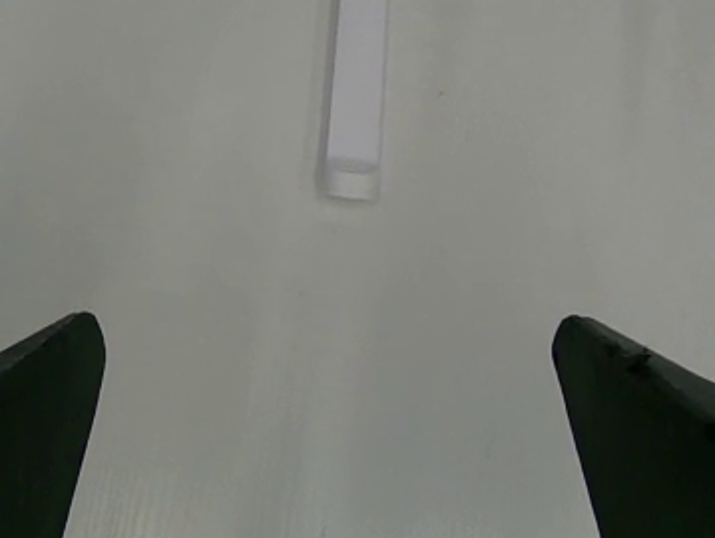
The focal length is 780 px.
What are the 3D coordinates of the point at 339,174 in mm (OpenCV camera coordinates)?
(-10, -53, 430)

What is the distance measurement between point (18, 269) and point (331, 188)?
0.17 meters

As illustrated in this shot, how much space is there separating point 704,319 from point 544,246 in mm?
101

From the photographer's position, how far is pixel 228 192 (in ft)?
1.44

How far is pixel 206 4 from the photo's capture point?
1.548 ft

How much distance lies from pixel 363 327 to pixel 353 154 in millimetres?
96

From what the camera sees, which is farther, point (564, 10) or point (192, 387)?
point (564, 10)

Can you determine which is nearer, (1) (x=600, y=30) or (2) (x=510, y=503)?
(2) (x=510, y=503)

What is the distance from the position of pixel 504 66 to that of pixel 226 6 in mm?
178

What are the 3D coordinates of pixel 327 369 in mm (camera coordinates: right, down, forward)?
(-16, 53, 415)

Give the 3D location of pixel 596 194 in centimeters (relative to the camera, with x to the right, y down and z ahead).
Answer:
(14.3, -4.5, 46.6)

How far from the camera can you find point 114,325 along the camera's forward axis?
16.06 inches

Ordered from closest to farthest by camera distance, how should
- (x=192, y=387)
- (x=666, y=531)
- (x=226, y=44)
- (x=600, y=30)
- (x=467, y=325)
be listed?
(x=666, y=531)
(x=192, y=387)
(x=467, y=325)
(x=226, y=44)
(x=600, y=30)

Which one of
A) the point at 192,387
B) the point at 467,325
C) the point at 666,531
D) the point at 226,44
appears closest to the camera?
the point at 666,531

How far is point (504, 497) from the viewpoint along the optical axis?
16.00 inches

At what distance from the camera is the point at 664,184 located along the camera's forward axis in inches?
18.63

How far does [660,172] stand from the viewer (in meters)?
0.47

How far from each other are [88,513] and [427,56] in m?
0.32

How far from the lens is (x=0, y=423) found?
0.340 feet

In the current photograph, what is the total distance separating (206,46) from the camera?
46.3 cm

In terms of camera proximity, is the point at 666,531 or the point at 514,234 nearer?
the point at 666,531

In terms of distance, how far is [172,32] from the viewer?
463 mm
